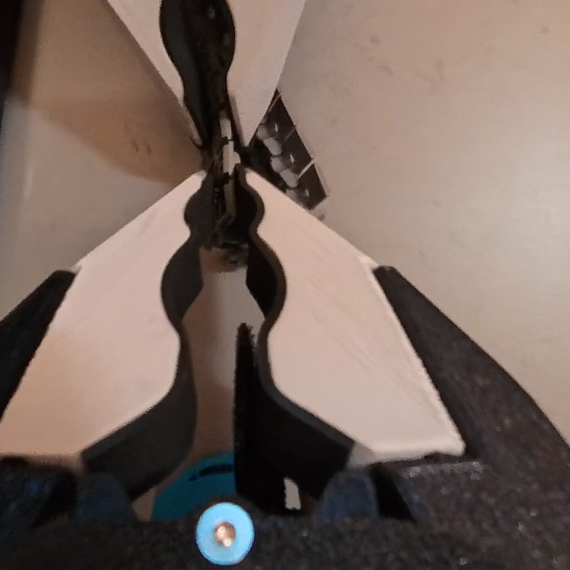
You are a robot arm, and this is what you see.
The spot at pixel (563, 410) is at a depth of 0.179 m.
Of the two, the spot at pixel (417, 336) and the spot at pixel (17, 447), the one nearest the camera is the spot at pixel (17, 447).
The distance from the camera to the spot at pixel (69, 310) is 0.083 m.
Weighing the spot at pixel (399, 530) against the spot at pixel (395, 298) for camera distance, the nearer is the spot at pixel (399, 530).
